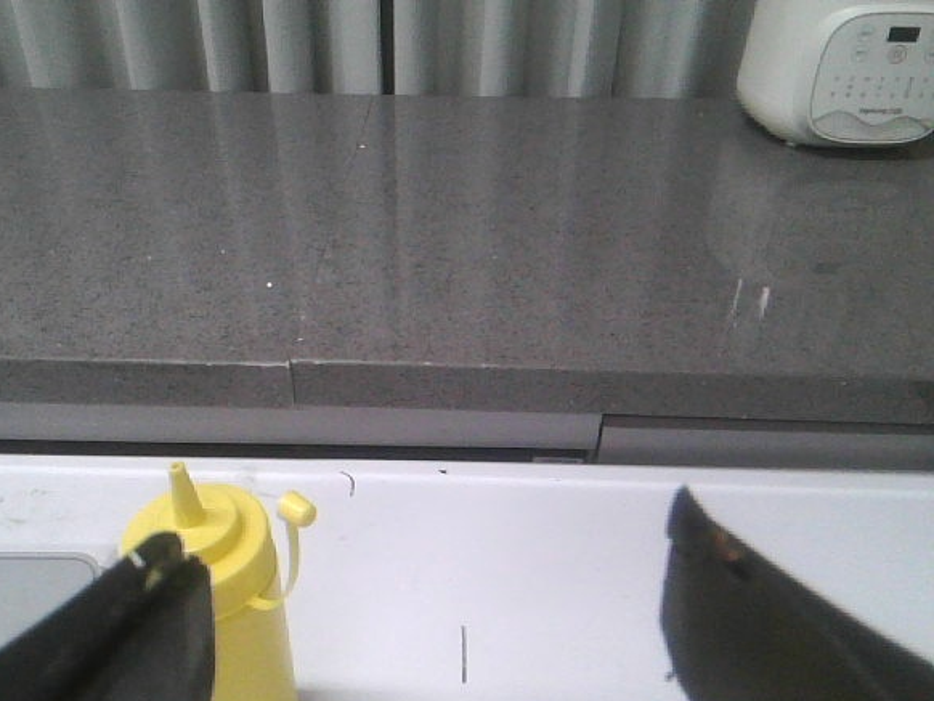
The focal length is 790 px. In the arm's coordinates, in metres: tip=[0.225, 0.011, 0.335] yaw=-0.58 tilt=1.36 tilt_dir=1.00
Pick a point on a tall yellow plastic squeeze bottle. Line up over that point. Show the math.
Tall yellow plastic squeeze bottle: at (219, 520)
Going straight down, the gripper lands: below the picture
Gap right in the picture ≈ -0.089 m
Gap up in the picture ≈ 0.154 m
Picture right, in the arm's axes = (cos(yaw), sin(yaw)) = (cos(-0.58), sin(-0.58)) = (0.836, -0.548)
Picture up, in the arm's axes = (-sin(yaw), cos(yaw)) = (0.548, 0.836)
Move = gap right × picture right + gap up × picture up = -0.089 × (0.836, -0.548) + 0.154 × (0.548, 0.836) = (0.010, 0.178) m
Goal = tip + move = (0.225, 0.011) + (0.010, 0.178) = (0.235, 0.189) m
Length of the move = √(0.010² + 0.178²) = 0.178 m
Lined up before the move (within 0.02 m)? 0.178 ≥ 0.02, so no
